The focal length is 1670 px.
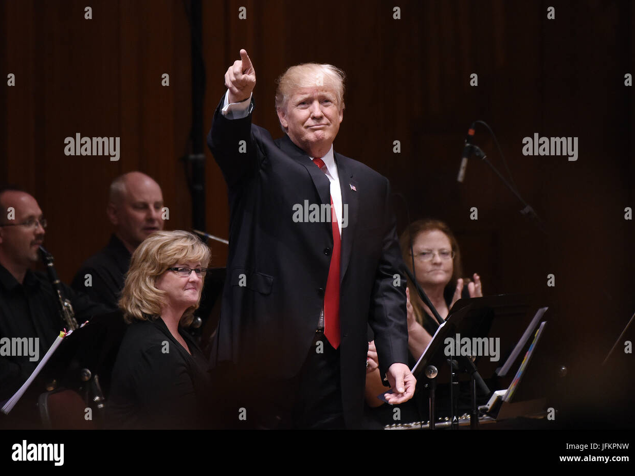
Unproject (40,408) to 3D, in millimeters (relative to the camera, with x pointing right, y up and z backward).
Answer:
(-1002, -616, -6056)

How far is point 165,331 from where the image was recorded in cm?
596

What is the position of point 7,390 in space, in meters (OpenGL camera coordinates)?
(-1.17, -0.58, -6.33)

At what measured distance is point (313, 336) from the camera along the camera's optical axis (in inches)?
213

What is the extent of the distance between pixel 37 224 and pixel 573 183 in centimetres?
323

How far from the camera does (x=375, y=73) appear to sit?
909 centimetres

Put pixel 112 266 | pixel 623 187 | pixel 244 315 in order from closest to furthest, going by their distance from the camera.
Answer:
pixel 244 315
pixel 112 266
pixel 623 187

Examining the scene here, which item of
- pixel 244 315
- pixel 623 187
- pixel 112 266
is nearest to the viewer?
pixel 244 315

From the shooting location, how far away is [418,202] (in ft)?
30.7

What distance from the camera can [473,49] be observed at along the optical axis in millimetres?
9241

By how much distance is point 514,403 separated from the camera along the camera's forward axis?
6.44 metres

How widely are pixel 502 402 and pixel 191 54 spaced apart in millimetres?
3201

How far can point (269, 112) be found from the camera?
874 centimetres

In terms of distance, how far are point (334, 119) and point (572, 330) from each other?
1.74m

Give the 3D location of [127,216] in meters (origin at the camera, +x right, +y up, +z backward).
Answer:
(-0.91, 0.10, -7.98)

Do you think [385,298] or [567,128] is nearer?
[385,298]

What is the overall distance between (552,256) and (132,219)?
98.1 inches

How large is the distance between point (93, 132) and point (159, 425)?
3.13 m

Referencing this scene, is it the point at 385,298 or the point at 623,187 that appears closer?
the point at 385,298

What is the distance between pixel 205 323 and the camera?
6.99 meters

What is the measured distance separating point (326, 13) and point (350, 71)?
37 cm

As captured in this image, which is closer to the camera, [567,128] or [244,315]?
[244,315]

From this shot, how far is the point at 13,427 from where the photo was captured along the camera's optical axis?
6092mm
